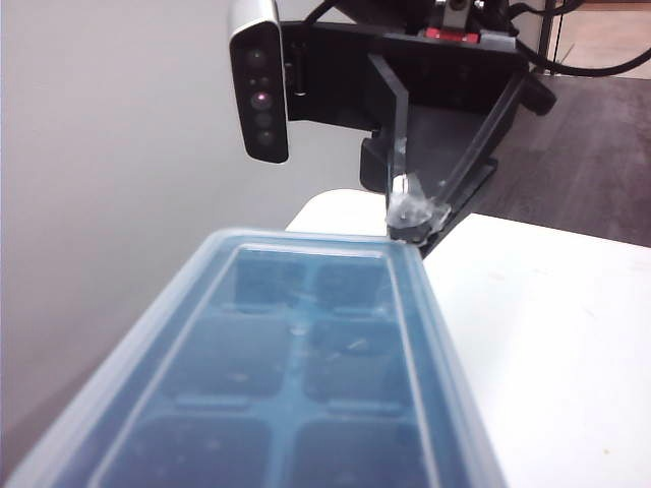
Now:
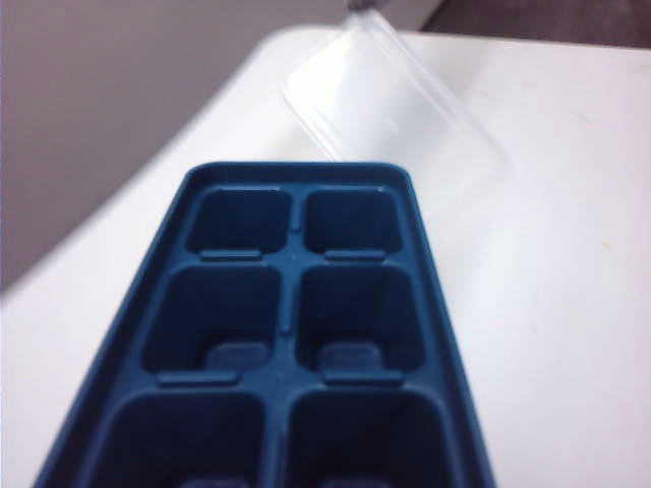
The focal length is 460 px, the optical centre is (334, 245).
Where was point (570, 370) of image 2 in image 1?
out of view
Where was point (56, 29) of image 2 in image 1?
[134, 170]
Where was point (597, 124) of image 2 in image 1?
[599, 320]
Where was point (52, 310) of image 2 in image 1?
hidden
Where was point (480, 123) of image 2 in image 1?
[493, 305]
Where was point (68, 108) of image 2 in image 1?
[131, 233]
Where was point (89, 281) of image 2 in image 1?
hidden
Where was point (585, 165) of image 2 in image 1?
[586, 362]
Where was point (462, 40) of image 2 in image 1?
[481, 217]
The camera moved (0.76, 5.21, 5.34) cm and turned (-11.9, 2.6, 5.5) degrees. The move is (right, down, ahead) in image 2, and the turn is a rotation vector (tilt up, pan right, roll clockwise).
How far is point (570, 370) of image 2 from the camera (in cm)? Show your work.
Match in image 1: out of view, so can't triangulate
Depth by eye ≈ 22.7 cm
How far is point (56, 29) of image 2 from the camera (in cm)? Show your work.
Match in image 1: (134, 170)
Lens distortion: small
Corrected for the turn = (134, 170) rotated by (11.9, -2.6, -5.5) degrees = (85, 87)
Shift in y = 87 − 29 = 58 px
Pixels from centre = 87 − 245 = -158 px
Depth = (focal length × move down − pixels from centre × move ahead) ÷ shift = (460 × 5.21 − (-158) × 5.34) ÷ 58 = (2396.6 − (-843.72)) ÷ 58 = 3240.32 ÷ 58 = 55.9 cm
